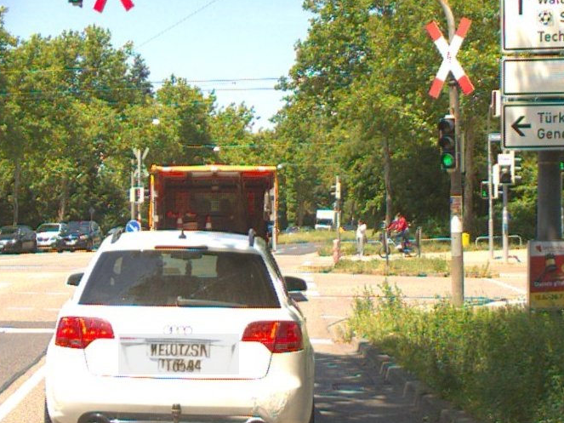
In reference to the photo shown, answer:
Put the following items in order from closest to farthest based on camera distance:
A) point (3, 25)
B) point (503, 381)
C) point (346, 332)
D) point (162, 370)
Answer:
point (162, 370), point (503, 381), point (346, 332), point (3, 25)

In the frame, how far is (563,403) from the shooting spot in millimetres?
9242

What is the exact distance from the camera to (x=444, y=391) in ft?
37.2

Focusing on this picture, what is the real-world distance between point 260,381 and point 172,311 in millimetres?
649

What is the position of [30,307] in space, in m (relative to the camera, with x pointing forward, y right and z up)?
(23.43, -4.34, -1.58)

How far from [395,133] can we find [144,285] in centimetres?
6288

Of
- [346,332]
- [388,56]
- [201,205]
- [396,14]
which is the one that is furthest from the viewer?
[388,56]

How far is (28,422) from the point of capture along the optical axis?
1012 cm

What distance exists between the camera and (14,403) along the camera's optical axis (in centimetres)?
1119

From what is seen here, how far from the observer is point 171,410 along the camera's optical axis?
7921 millimetres

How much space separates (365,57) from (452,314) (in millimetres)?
58467

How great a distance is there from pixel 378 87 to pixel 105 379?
2101 inches

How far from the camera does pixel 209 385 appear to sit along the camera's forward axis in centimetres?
794

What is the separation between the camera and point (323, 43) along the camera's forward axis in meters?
68.8

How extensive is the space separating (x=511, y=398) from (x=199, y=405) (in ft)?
8.56

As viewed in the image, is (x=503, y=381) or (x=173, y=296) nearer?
(x=173, y=296)

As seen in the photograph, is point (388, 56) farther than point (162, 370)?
Yes

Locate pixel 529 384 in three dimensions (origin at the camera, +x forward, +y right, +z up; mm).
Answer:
(9625, 1696, -1134)

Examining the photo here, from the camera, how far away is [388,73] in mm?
64134

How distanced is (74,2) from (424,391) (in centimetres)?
1521

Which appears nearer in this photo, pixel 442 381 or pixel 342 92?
pixel 442 381

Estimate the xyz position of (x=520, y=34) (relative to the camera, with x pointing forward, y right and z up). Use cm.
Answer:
(1836, 312, 222)

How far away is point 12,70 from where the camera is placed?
3014 inches
